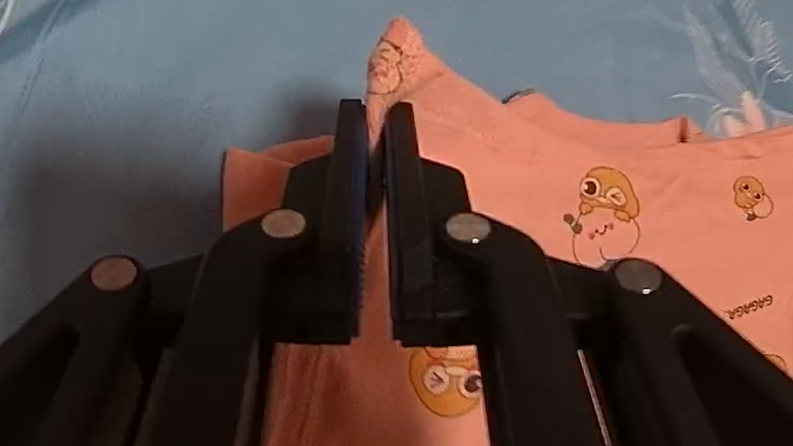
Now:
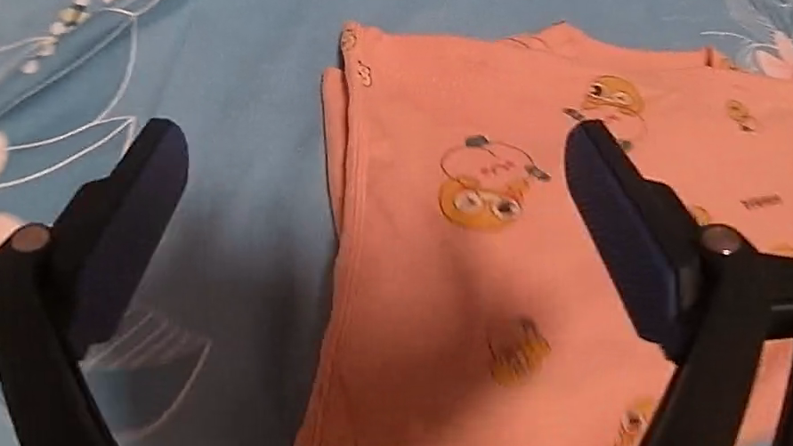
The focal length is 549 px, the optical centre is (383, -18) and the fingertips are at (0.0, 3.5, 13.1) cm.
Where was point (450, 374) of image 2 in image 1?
out of view
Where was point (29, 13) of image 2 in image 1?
out of view
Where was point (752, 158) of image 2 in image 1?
[744, 256]
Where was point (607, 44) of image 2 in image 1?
[583, 117]
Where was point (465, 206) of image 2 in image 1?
[433, 386]
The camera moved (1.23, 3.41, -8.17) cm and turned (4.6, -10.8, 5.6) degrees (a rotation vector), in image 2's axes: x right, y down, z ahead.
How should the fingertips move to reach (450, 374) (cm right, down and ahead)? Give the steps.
In image 1: out of view, so can't triangulate
Depth by eye ≈ 15.5 cm
Right of the camera ≈ 2.4 cm
Down from the camera ≈ 13.7 cm
Offset = (right, down, depth) - fingertips = (2.4, 13.7, 15.5) - (0.0, 3.5, 13.1) = (2.4, 10.2, 2.4) cm
Is that point where the fingertips would close? no
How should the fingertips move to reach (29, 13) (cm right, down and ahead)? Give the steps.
In image 1: out of view, so can't triangulate
Depth by eye ≈ 23.5 cm
Right of the camera ≈ -17.8 cm
Down from the camera ≈ 1.6 cm
Offset = (right, down, depth) - fingertips = (-17.8, 1.6, 23.5) - (0.0, 3.5, 13.1) = (-17.8, -1.9, 10.4) cm
Is that point where the fingertips would close? no
